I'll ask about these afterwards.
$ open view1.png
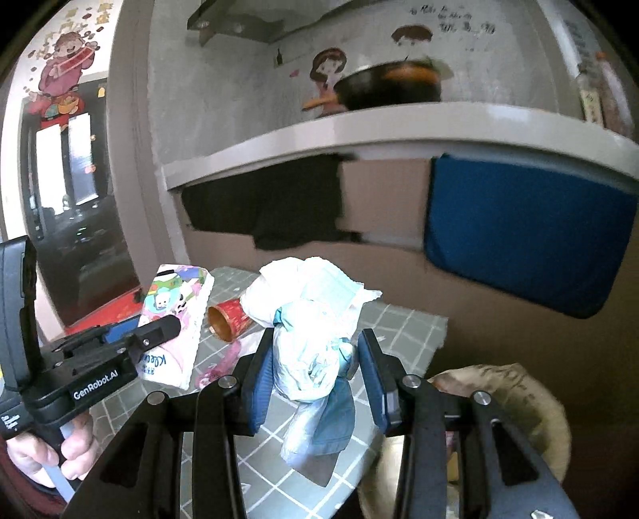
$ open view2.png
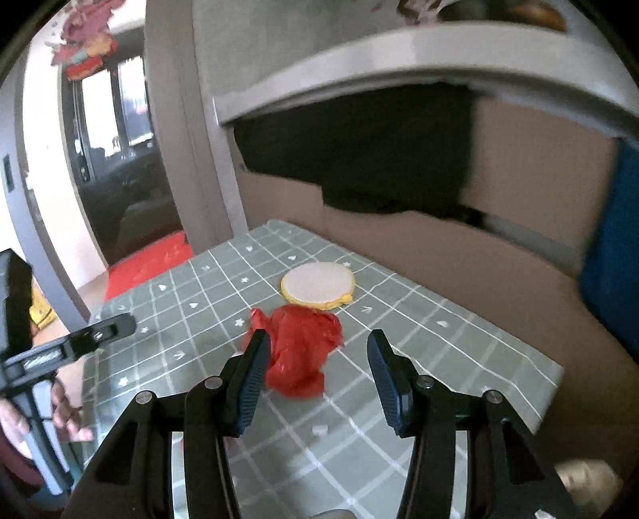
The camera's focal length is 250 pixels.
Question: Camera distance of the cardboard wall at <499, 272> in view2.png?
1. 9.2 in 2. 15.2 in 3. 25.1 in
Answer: 1. 9.2 in

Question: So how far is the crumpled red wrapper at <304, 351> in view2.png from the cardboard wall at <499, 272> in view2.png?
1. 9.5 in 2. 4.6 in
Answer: 1. 9.5 in

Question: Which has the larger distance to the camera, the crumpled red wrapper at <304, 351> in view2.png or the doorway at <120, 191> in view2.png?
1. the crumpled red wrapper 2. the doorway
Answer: 2. the doorway

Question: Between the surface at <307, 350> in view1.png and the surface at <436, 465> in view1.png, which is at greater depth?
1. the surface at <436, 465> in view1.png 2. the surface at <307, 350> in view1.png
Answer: 2. the surface at <307, 350> in view1.png

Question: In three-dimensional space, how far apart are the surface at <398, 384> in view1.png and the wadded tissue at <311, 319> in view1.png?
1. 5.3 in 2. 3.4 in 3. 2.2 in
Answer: 3. 2.2 in

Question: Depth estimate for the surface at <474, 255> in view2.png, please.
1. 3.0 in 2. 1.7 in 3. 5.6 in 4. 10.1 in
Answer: 4. 10.1 in

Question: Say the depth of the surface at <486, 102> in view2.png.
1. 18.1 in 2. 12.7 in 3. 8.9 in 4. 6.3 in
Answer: 4. 6.3 in

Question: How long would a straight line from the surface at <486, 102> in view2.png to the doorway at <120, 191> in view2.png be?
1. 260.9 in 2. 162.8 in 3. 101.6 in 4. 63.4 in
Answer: 4. 63.4 in

